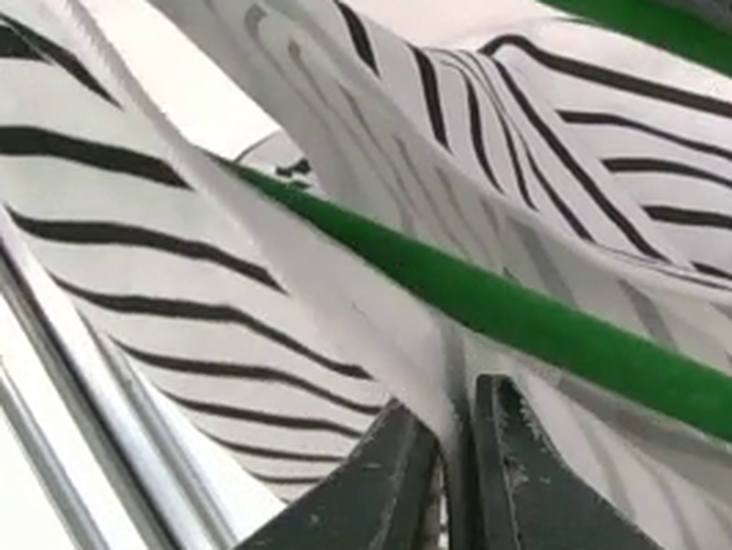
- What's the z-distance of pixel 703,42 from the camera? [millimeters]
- The camera is 95mm from pixel 703,42.
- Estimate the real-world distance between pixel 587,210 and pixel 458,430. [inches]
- About 8.3in.
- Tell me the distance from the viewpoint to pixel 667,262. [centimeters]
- Pixel 667,262 sits about 31.6cm away.
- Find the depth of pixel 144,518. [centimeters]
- Around 34.6cm.
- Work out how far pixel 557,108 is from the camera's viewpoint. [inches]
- Roughly 14.0in.
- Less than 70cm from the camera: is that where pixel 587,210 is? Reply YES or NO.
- YES
